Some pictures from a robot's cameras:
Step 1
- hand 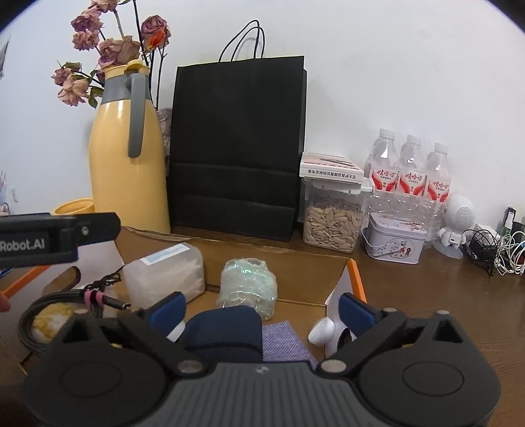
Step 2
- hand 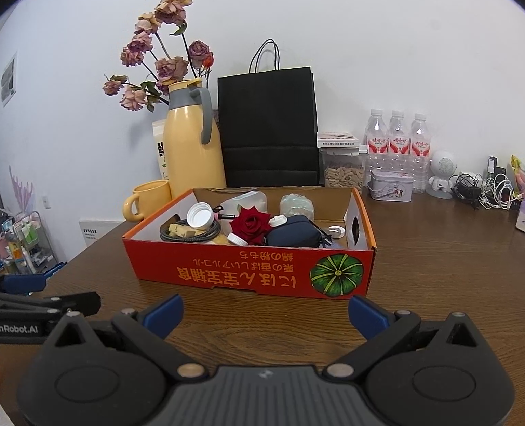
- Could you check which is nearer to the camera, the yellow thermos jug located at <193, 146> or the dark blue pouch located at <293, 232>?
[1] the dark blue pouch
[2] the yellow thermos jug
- 1
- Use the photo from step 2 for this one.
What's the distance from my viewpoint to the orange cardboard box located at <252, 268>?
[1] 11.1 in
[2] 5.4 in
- 1
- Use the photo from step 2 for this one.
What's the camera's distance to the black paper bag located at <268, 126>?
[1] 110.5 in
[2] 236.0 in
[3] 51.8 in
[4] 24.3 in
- 4
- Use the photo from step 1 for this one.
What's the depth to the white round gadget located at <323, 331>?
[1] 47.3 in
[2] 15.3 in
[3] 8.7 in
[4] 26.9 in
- 3
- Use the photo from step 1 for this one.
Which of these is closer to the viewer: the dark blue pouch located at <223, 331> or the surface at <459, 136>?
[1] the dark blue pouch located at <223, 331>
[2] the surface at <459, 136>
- 1
